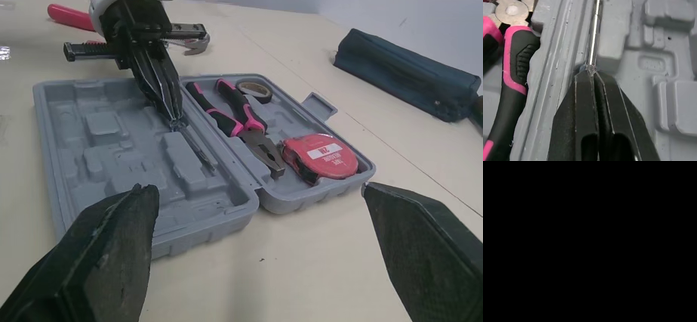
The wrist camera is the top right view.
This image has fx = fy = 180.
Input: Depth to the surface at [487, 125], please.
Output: The surface at [487, 125] sits about 3.8in away.
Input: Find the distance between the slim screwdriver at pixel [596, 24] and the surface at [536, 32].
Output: Close to 1.6in.
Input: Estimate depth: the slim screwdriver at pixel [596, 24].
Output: It's about 4.7in away.
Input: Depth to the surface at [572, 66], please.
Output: It's about 4.1in away.
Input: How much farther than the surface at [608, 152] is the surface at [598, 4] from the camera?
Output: Roughly 2.5in farther from the camera.
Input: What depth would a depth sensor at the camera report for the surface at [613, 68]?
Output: About 4.6in from the camera.
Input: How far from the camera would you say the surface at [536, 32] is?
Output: Around 4.7in.
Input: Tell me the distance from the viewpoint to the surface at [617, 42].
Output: Somewhere near 4.5in.
